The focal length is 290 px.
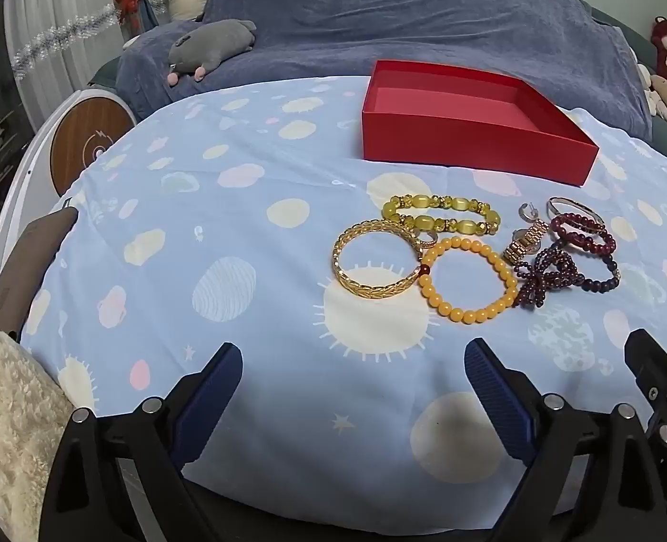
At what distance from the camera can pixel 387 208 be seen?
0.207m

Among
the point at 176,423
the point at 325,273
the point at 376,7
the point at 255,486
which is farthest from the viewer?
the point at 376,7

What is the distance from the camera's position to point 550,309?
0.145 m

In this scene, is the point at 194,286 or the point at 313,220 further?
the point at 313,220

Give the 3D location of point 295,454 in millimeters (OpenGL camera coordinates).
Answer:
(-19, -86, -117)

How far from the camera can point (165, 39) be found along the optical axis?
0.813 metres

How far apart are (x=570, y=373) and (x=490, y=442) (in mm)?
64

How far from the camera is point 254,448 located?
11.9cm

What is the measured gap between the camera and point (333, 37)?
3.161 ft

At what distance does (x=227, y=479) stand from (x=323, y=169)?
9.61 inches

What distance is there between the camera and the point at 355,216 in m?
0.209

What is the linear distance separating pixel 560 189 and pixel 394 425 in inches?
10.24

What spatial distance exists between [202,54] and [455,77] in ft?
3.235

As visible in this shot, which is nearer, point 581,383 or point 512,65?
point 581,383

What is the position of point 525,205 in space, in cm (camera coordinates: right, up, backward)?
(15.8, 5.3, -20.0)

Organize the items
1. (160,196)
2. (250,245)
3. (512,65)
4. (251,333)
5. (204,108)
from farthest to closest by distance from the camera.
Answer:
(512,65)
(204,108)
(160,196)
(250,245)
(251,333)

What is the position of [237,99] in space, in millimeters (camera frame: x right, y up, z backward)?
(-173, 298, -433)

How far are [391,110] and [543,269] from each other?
0.276 meters

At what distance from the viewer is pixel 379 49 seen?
0.793m

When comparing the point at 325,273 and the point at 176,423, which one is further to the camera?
the point at 325,273

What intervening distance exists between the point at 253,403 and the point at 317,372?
0.120 feet

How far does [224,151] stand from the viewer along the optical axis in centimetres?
30.2

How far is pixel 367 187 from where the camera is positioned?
230 mm
